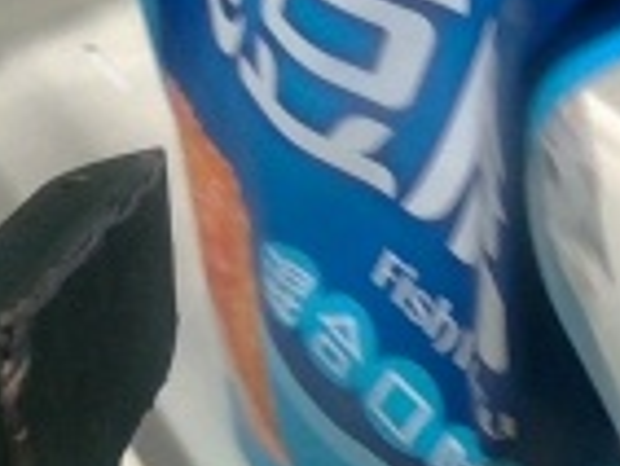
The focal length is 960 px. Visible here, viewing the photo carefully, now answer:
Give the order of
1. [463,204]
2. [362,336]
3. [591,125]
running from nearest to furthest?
[463,204]
[362,336]
[591,125]

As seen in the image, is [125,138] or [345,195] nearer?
[345,195]

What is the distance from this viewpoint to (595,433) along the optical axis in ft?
0.47

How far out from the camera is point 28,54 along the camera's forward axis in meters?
0.37

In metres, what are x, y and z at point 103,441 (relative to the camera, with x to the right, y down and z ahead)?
(-0.017, 0.017, 0.083)

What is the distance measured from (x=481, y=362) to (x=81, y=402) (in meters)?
0.07

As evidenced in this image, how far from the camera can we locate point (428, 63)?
121mm

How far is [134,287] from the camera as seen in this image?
87mm

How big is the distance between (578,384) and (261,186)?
0.06 m

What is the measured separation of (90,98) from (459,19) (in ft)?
0.86

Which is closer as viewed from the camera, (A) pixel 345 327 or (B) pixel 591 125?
(A) pixel 345 327

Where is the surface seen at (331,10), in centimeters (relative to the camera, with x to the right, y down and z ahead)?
(0.3, -3.0, 13.0)

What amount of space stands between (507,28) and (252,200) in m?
0.07

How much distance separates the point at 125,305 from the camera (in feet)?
0.28

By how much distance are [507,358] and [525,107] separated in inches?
1.57

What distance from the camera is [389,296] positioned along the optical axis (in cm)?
14.3

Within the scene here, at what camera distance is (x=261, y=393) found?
0.20 metres

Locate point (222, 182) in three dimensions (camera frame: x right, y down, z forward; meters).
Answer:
(-0.015, -0.009, 0.173)

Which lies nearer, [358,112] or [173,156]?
[358,112]

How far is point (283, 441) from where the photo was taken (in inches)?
7.77

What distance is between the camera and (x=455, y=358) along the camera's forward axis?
0.450 ft

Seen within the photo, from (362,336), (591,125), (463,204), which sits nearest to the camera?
(463,204)

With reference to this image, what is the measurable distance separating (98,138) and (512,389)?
0.779 ft
